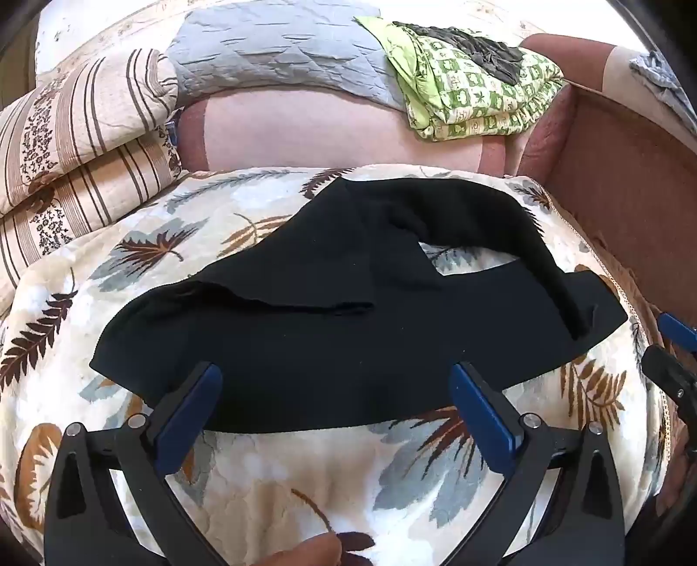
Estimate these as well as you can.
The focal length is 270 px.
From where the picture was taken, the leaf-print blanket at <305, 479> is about 13 cm away.
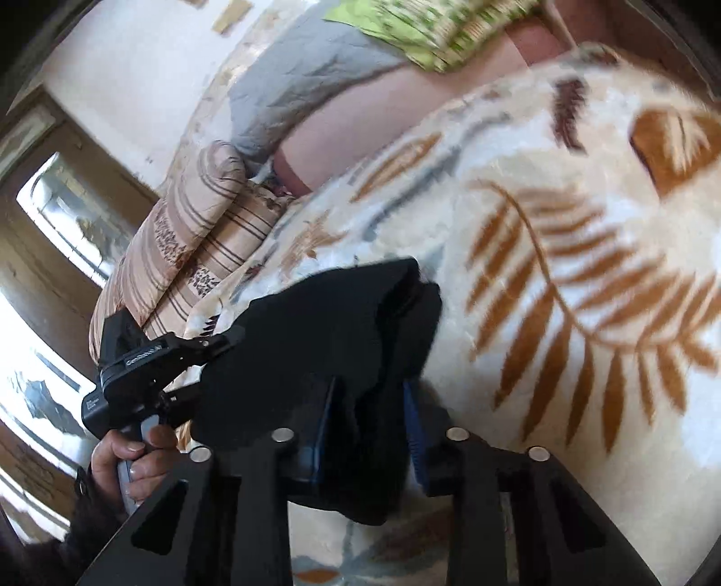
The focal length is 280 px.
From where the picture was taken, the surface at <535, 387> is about 9 cm away.
